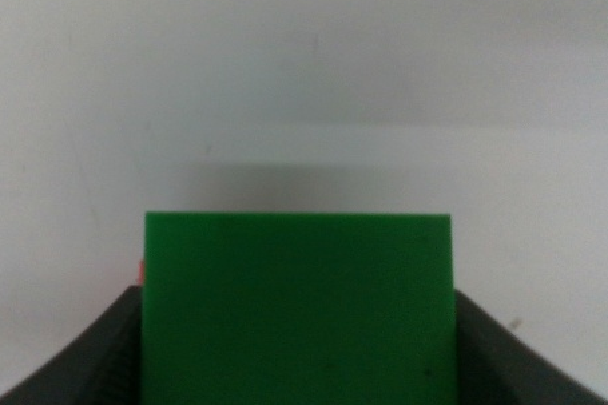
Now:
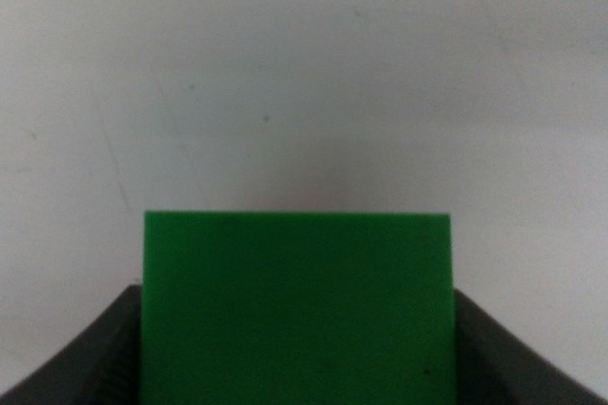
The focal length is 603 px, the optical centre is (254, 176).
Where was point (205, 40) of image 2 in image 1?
[162, 79]
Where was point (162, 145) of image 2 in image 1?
[127, 166]
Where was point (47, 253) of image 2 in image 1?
[37, 254]
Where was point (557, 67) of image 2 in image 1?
[461, 92]
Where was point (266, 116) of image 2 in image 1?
[213, 140]
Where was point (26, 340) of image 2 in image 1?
[21, 323]
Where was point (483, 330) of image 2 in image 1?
on the gripper
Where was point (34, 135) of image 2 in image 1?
[25, 160]
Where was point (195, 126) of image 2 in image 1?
[155, 150]
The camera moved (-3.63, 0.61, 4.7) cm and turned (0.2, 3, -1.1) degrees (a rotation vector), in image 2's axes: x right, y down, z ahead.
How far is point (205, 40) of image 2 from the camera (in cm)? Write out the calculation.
Match in image 1: (162, 79)
Lens distortion: small
Without the rotation = (162, 79) rotated by (-0.2, -3, 1.1) degrees = (131, 78)
Shift in x = 131 - 205 = -74 px
Pixels from centre = 131 - 254 = -123 px
Depth = (focal length * move right - pixels from centre * move ahead) / shift = (603 * (-3.63) - (-123) * 4.7) / (-74) = (-2188.89 - (-578.1)) / (-74) = -1610.79 / (-74) = 21.8 cm
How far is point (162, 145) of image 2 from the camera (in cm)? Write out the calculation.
Match in image 1: (127, 166)
Lens distortion: small
Without the rotation = (127, 166) rotated by (-0.2, -3, 1.1) degrees = (94, 165)
Shift in x = 94 - 162 = -68 px
Pixels from centre = 94 - 254 = -160 px
Depth = (focal length * move right - pixels from centre * move ahead) / shift = (603 * (-3.63) - (-160) * 4.7) / (-68) = (-2188.89 - (-752)) / (-68) = -1436.89 / (-68) = 21.1 cm
